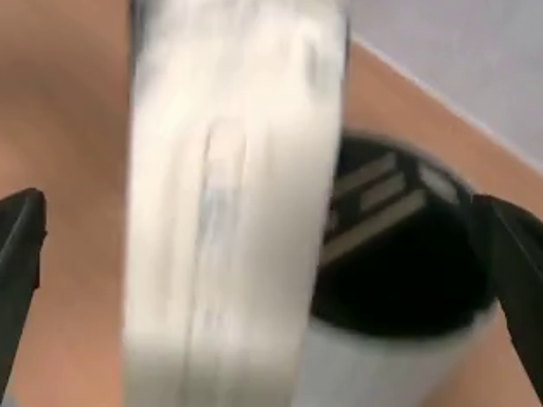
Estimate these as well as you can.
| real distance point (50, 335) to point (74, 216) | 12.9 centimeters |
| real distance the worktop located at (31, 69) to point (85, 195) | 23.6 centimeters |
| real distance point (423, 69) to point (364, 47) | 8.9 centimeters |
| real distance point (47, 45) to point (540, 9) | 56.2 centimeters |
| point (74, 216) depth from viewpoint | 51.1 centimeters |
| the worktop located at (31, 69) depth from viewpoint | 67.0 centimeters |
| deeper object, point (540, 9) vs point (423, 69) | point (423, 69) |
| distance camera to point (364, 47) | 73.7 centimeters |
